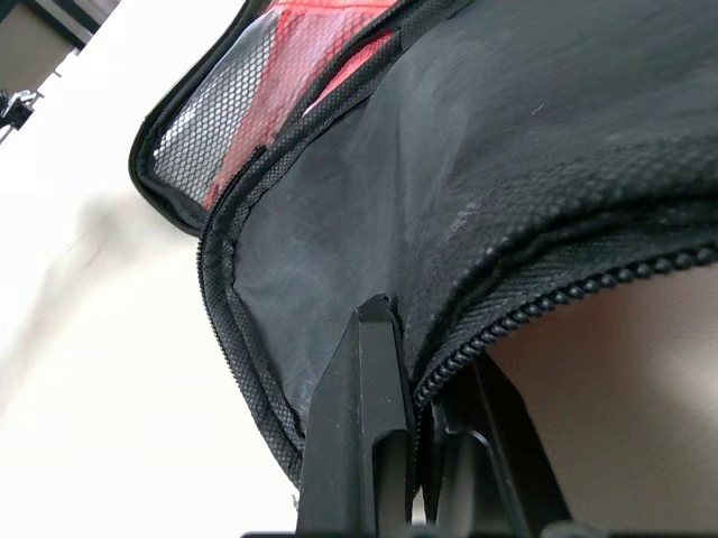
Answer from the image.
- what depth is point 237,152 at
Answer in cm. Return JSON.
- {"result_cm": 18.6}
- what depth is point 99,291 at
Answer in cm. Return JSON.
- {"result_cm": 21.4}
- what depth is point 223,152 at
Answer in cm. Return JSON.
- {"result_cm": 19.2}
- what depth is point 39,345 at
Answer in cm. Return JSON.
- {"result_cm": 21.8}
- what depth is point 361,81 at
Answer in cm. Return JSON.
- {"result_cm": 15.0}
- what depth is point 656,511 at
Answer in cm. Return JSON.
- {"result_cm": 7.9}
